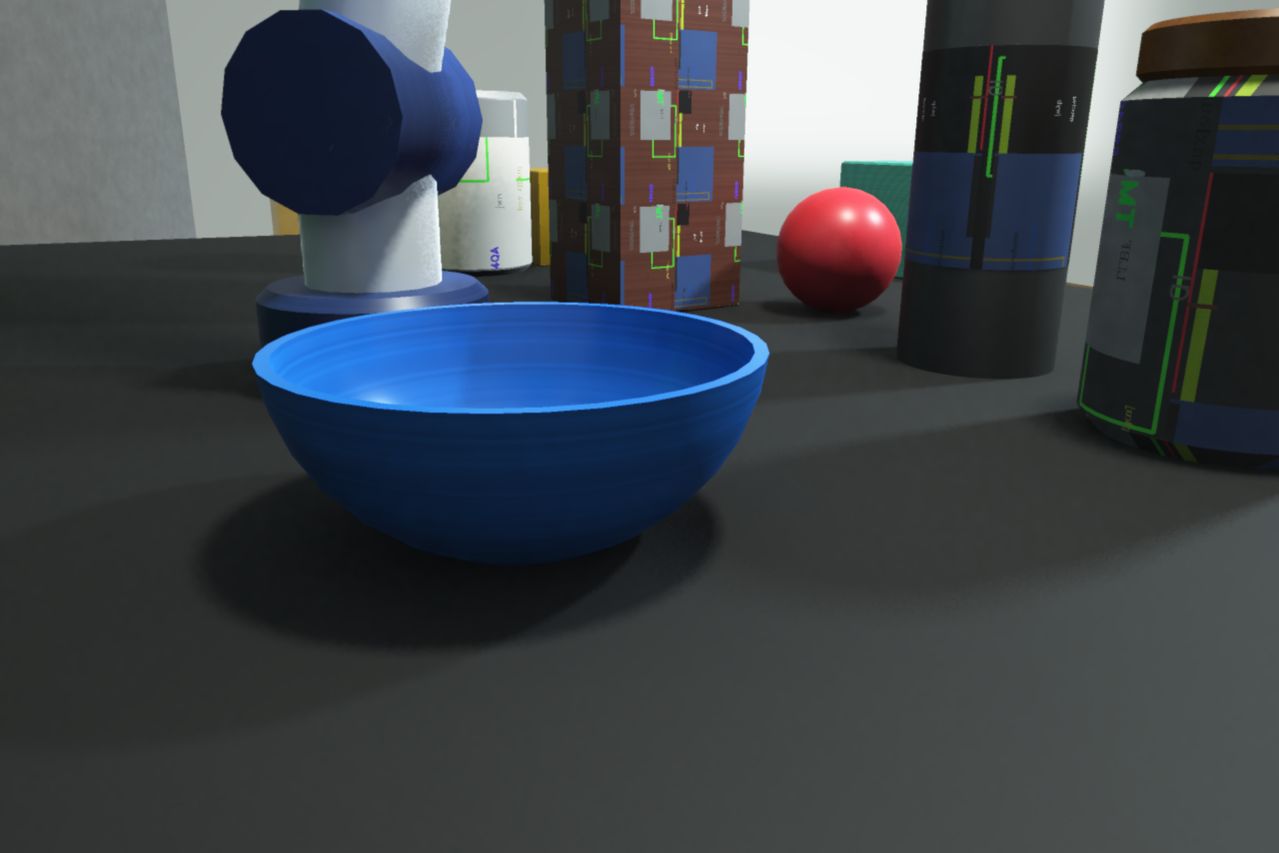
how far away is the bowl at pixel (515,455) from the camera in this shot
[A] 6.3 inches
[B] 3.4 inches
A
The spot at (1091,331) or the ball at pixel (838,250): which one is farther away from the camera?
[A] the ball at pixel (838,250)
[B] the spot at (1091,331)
A
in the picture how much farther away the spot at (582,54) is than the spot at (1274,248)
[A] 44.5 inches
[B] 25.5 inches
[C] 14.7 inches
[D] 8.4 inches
D
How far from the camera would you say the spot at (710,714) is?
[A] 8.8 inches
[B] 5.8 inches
B
